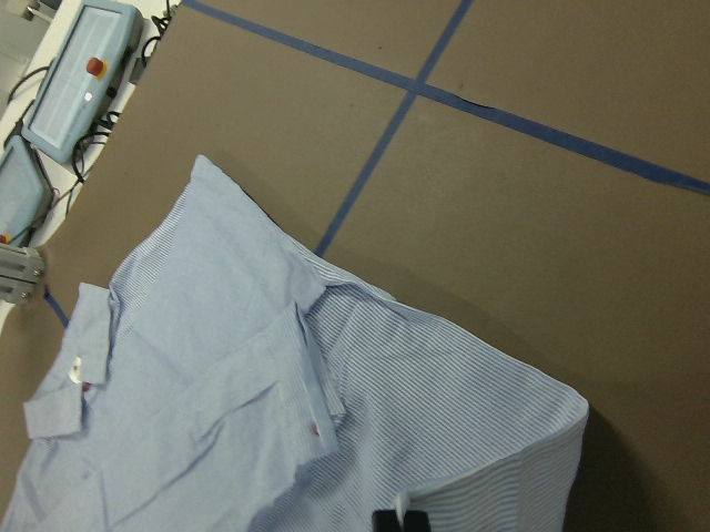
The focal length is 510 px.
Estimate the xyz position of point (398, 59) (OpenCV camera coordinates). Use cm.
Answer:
(3.5, -17.2, 42.9)

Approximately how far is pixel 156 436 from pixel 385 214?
29.0cm

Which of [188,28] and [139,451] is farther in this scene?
[188,28]

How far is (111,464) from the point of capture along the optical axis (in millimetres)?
490

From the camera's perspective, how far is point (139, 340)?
516 millimetres

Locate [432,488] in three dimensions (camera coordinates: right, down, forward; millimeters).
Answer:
(26, 77, 177)

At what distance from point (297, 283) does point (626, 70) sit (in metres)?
0.273

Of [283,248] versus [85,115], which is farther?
[85,115]

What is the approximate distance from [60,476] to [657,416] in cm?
55.4

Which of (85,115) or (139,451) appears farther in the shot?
(85,115)

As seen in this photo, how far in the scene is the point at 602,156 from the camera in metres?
0.318

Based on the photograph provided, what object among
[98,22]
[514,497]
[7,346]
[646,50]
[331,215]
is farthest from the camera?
[98,22]

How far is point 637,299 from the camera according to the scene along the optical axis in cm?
28.8

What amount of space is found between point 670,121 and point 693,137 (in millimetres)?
17

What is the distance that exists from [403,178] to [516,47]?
124mm

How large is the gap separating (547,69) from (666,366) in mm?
209

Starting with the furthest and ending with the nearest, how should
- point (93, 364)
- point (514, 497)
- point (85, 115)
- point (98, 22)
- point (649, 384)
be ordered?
point (98, 22), point (85, 115), point (93, 364), point (649, 384), point (514, 497)

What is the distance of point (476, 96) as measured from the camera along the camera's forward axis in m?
0.378

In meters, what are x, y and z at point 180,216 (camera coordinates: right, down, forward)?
(-0.183, -0.050, 0.534)

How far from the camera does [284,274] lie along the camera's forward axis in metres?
0.424

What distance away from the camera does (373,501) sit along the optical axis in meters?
0.331

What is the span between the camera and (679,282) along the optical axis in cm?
27.9

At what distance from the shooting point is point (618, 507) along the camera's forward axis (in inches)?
10.52
